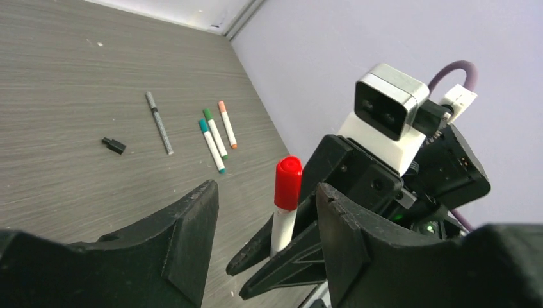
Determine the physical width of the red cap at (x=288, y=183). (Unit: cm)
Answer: 1.2 cm
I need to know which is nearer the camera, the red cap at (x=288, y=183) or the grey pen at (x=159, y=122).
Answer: The red cap
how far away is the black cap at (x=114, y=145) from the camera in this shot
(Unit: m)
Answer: 0.419 m
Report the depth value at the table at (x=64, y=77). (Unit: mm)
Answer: 425 mm
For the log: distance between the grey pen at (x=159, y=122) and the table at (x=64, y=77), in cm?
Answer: 15.3 cm
